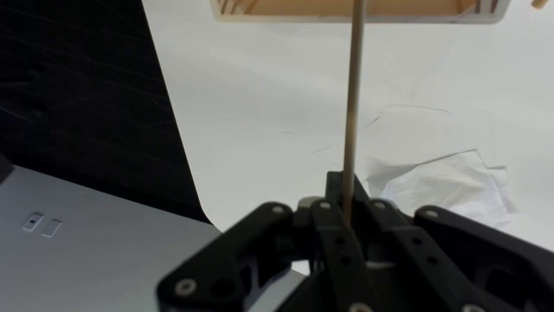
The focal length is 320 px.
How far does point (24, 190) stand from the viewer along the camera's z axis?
2.423 meters

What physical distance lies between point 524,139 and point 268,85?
0.209 meters

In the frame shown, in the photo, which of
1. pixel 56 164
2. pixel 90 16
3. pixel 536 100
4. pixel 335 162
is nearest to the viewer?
pixel 536 100

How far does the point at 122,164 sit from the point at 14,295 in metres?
1.049

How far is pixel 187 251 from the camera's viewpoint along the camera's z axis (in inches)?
92.20

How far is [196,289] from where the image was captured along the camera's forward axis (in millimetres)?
84

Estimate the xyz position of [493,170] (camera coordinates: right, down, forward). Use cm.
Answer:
(19.0, 1.2, 28.2)

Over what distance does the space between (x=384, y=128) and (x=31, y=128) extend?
2.522m

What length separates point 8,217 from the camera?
2.302m

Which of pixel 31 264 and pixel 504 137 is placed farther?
pixel 31 264

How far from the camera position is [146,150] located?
195.5 cm

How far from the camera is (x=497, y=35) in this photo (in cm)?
19.6

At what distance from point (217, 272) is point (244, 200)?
0.360 m

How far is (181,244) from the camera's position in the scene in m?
2.368

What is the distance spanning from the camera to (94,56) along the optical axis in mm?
1423

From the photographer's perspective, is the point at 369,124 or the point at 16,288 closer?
the point at 369,124

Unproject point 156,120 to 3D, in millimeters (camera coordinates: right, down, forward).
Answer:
(-653, -194, 1695)
